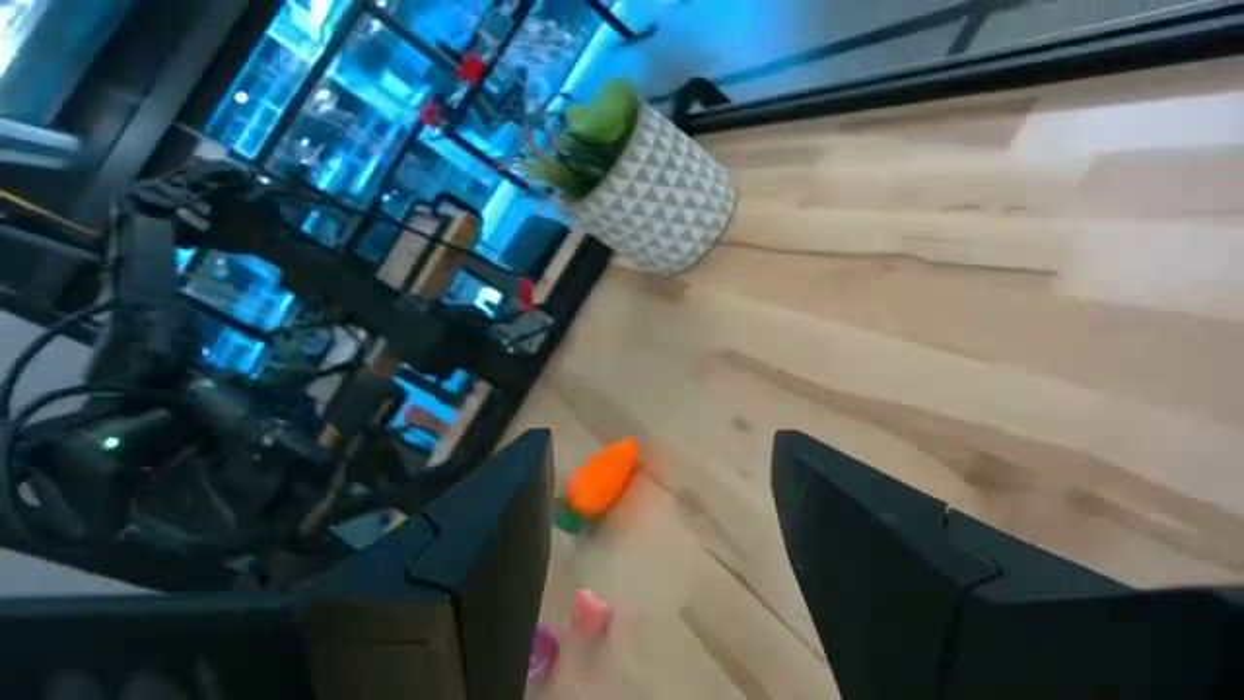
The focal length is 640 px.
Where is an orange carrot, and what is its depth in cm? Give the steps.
Location: (599, 477)
Edges: (580, 466), (617, 503)
Size in pixels = sqrt((617 - 580)**2 + (503 - 466)**2) = 52 px
Real size ~ 4.3 cm
Depth = focal length * real size / size in pixels = 640 * 4.3 / 52 = 52.9 cm
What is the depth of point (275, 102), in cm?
417.2
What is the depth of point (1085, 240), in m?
0.321
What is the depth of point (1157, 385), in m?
0.266
